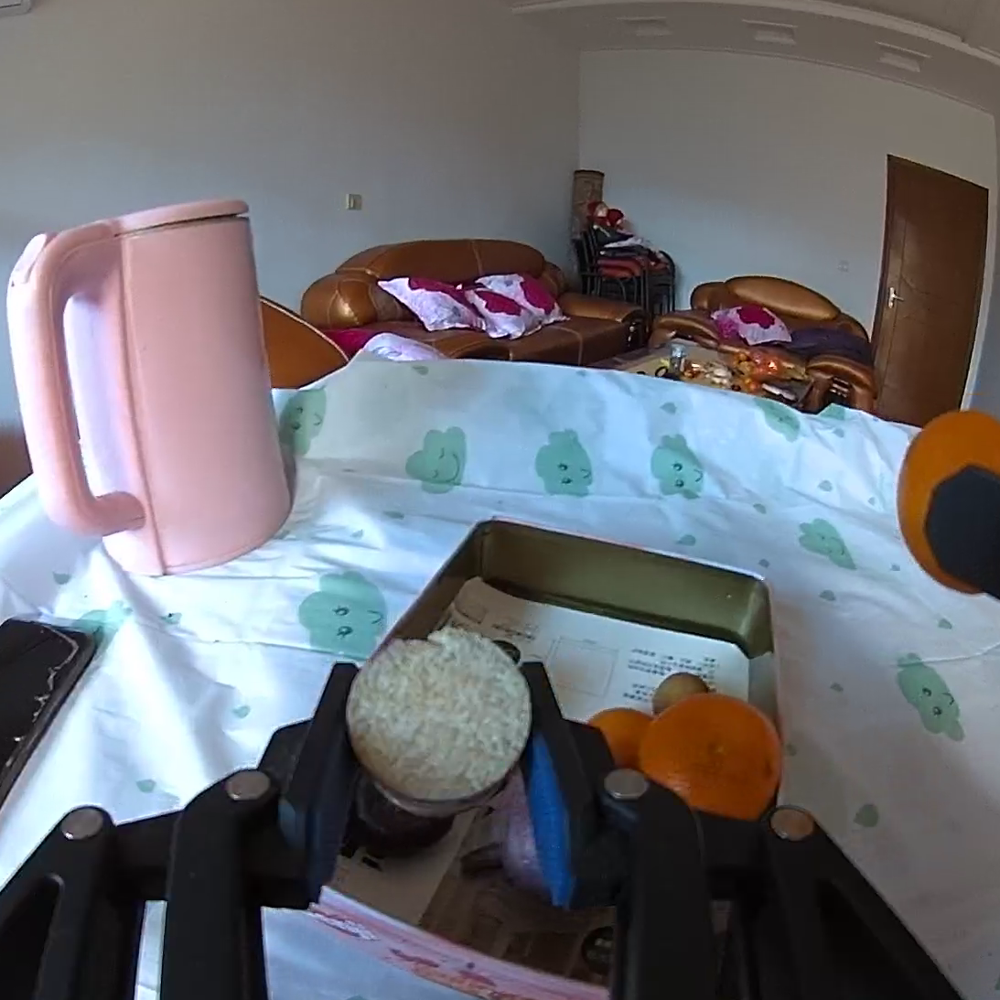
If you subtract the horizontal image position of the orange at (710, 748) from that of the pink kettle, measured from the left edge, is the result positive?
no
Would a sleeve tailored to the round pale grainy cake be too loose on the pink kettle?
no
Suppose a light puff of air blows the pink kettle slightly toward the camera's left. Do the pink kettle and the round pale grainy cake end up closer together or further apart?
further apart
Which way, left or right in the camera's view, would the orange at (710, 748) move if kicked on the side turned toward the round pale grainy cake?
right
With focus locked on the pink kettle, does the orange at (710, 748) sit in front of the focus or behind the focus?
in front of the focus
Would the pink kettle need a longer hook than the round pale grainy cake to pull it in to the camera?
yes
